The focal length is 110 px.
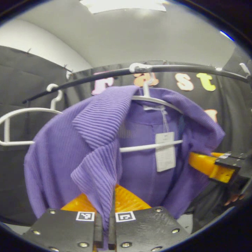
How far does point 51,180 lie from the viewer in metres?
0.117

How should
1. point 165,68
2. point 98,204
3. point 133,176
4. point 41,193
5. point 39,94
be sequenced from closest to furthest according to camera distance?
point 98,204
point 41,193
point 133,176
point 165,68
point 39,94

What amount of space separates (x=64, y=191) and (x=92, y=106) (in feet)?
0.490

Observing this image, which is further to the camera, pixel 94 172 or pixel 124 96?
pixel 124 96

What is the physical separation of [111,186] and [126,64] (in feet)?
4.193

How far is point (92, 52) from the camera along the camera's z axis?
206.7cm

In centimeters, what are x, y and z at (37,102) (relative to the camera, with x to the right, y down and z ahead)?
(-81.7, -26.8, 79.0)

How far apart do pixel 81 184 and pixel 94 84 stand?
1227 mm

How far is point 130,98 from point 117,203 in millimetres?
141

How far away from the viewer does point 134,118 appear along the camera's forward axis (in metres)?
0.204

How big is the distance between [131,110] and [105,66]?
4.057 feet

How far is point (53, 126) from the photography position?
13.2cm

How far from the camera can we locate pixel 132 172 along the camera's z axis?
18.8 cm

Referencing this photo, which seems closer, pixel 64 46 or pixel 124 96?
pixel 124 96

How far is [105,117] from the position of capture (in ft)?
0.384

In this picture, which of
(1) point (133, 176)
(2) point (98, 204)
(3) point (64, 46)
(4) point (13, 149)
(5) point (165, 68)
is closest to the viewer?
(2) point (98, 204)

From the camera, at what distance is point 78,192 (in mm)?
124

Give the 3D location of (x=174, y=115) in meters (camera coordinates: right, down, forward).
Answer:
(0.107, -0.025, 0.227)

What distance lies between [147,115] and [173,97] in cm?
6.9

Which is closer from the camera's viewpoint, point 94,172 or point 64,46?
point 94,172

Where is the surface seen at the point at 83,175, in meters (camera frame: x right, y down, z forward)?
(-0.040, 0.057, 0.095)

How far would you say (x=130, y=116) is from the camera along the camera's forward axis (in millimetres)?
200

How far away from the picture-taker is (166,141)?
21.6 centimetres
